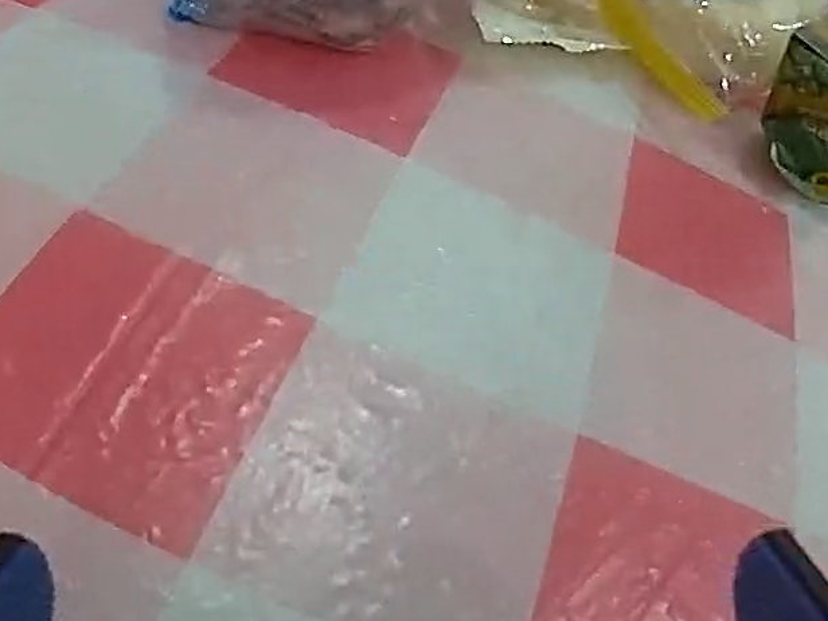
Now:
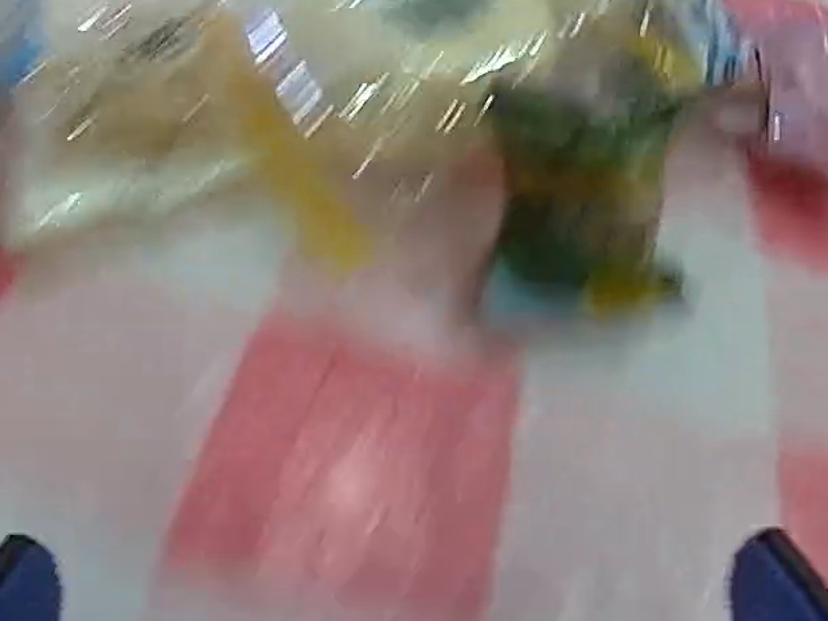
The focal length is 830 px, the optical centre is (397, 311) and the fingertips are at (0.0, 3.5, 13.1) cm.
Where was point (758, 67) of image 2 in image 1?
out of view
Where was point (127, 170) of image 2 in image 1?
[540, 21]
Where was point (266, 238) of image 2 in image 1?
[624, 94]
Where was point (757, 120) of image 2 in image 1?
out of view
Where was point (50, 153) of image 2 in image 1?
out of view
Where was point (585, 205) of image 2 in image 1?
out of view
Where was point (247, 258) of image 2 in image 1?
[615, 102]
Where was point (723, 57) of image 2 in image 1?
out of view
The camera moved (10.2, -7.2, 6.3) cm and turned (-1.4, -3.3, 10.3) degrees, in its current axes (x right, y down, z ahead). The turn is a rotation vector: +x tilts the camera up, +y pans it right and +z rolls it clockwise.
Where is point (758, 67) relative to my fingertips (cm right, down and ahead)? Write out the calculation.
In image 1: out of view, so can't triangulate
Depth by eye ~ 21.7 cm
Right of the camera ~ 10.5 cm
Down from the camera ~ -7.1 cm
Offset = (right, down, depth) - fingertips = (10.5, -7.1, 21.7) - (0.0, 3.5, 13.1) = (10.5, -10.6, 8.6) cm
Would closing now pinch that exact spot? no
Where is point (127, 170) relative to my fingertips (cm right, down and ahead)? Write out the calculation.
In image 1: (540, 21)
Lens distortion: large, but it mostly cancels out here
With the camera's turn undone = (540, 21) rotated by (1.4, 3.3, -10.3) degrees = (534, -31)
Parallax in x = 534 - 127 = 407 px
Pixels from centre = 534 - 397 = 137 px
Depth = (focal length * move right - pixels from centre * move ahead) / parallax = (830 * 10.2 - 137 * 6.3) / 407 = (8466 - 863.1) / 407 = 7602.9 / 407 = 18.7 cm
Right of the camera ~ -6.4 cm
Down from the camera ~ -3.4 cm
Offset = (right, down, depth) - fingertips = (-6.4, -3.4, 18.7) - (0.0, 3.5, 13.1) = (-6.4, -6.9, 5.6) cm
Would closing now pinch that exact spot? no
